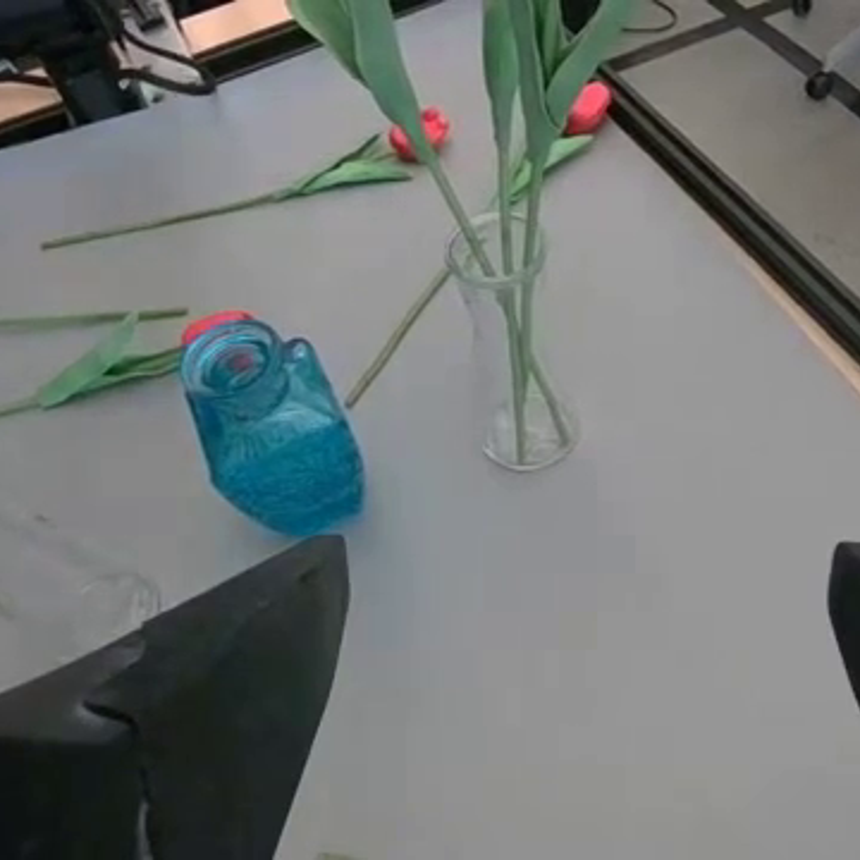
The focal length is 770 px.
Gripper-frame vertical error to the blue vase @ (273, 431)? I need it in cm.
Down by 6.4 cm.

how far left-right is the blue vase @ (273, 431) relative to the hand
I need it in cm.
Left by 12.3 cm.

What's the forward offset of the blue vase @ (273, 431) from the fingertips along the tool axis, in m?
0.227 m.

